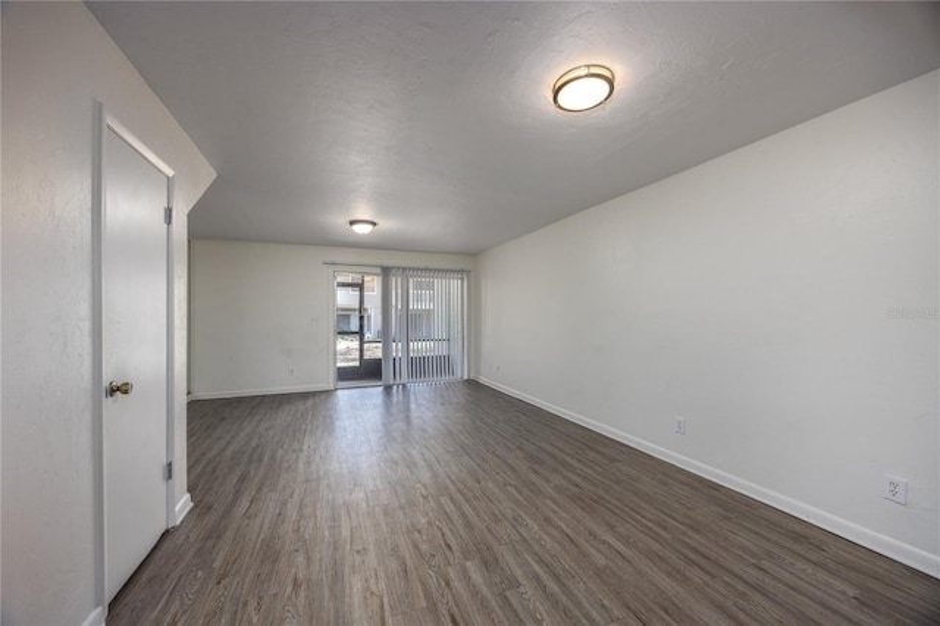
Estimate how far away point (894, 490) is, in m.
1.837
